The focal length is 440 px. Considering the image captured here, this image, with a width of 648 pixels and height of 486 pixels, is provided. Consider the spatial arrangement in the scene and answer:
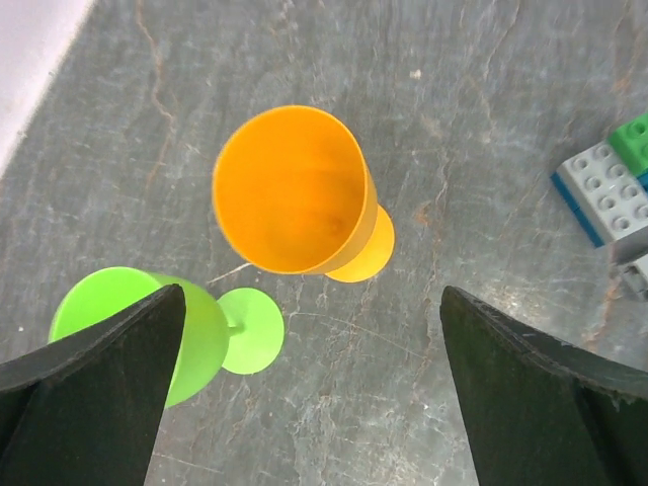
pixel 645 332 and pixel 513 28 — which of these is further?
pixel 513 28

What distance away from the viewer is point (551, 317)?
0.327 meters

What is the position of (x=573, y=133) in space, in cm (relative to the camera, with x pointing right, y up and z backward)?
(19.5, 8.6, -34.2)

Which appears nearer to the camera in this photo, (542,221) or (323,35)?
(542,221)

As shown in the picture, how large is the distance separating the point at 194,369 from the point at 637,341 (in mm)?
303

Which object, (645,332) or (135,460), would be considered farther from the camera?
(645,332)

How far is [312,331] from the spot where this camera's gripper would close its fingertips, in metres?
0.229

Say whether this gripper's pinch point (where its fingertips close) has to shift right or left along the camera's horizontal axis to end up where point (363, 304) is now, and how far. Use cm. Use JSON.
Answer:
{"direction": "right", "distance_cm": 3.6}

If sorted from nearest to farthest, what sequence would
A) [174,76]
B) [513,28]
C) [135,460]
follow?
1. [135,460]
2. [513,28]
3. [174,76]

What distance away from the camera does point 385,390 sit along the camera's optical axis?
0.350m

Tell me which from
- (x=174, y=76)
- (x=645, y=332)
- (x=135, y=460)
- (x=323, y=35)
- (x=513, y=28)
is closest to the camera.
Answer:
(x=135, y=460)

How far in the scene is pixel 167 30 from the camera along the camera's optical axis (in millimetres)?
457

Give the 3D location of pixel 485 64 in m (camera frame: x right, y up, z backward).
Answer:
(0.136, 0.150, -0.368)

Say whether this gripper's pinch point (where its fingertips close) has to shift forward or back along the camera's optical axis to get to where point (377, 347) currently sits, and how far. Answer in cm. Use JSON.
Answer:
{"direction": "forward", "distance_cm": 20.7}

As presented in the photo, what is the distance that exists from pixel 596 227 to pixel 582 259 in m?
0.033

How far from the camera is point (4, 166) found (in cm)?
48.9

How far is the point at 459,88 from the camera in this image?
37.0 centimetres

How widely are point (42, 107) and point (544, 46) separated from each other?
514 mm

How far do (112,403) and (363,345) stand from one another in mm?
278

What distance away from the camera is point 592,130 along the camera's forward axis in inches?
13.36

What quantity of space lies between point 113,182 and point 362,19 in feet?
0.961

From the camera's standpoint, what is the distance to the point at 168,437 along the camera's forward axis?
1.279 feet

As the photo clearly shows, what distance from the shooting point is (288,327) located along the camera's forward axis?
377 millimetres

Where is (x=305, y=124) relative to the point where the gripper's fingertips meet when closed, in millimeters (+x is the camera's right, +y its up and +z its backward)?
(-7, 82, -84)

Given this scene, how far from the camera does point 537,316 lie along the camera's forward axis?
1.082 ft

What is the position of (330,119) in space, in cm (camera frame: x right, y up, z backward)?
(0.3, 6.1, -21.8)

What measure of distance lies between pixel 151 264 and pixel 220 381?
0.131 m
